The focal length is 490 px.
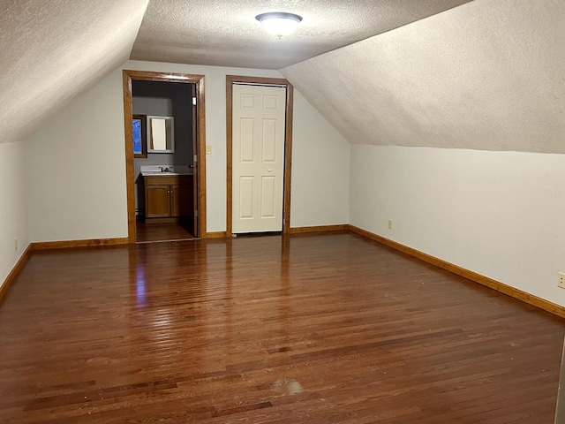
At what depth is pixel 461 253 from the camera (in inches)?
188

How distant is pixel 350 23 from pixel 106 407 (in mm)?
3010

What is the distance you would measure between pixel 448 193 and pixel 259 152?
2.57m

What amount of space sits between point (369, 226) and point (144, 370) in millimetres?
4231

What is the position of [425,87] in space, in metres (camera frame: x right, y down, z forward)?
(1.25, -1.09, 4.27)

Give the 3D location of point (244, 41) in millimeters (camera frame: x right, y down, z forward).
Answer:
(-339, -1544, 4426)

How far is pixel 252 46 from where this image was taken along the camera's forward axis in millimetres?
4680

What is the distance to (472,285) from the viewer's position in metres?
4.46

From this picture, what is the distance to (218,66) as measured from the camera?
19.9ft

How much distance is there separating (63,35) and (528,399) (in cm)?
298

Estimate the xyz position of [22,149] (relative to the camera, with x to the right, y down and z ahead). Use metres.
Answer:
(-2.75, -0.66, 5.19)

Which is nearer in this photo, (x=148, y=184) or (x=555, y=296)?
(x=555, y=296)

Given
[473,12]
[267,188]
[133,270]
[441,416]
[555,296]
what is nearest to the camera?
[441,416]

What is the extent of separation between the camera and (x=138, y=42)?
4574 mm

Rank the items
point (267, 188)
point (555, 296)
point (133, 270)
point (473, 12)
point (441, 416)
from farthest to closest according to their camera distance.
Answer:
point (267, 188) > point (133, 270) > point (555, 296) > point (473, 12) > point (441, 416)

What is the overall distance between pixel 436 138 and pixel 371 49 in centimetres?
119

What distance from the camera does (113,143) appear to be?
5770mm

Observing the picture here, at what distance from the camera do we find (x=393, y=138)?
224 inches

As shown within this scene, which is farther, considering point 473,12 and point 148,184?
point 148,184

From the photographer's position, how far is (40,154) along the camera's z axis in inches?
216

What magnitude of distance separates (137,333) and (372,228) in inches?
151

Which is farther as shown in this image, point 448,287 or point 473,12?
point 448,287

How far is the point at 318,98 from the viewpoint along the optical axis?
6.25 metres
